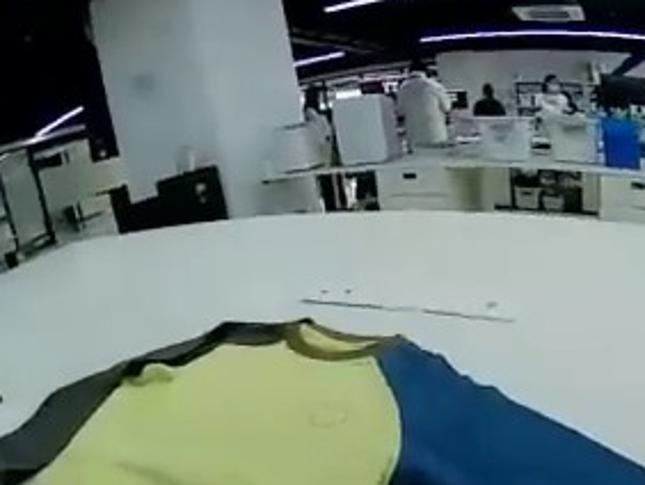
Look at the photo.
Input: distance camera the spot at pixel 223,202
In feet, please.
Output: 9.7
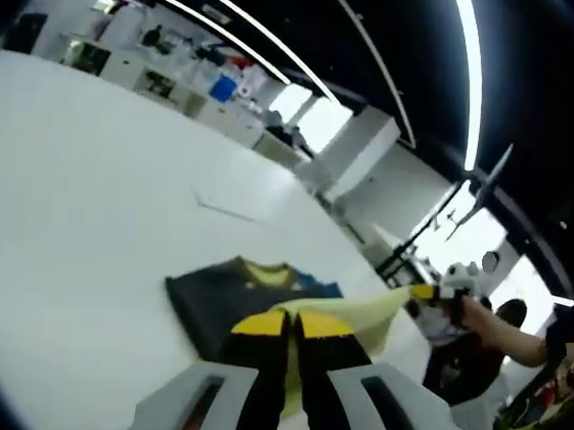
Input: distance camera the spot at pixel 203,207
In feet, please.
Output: 1.3
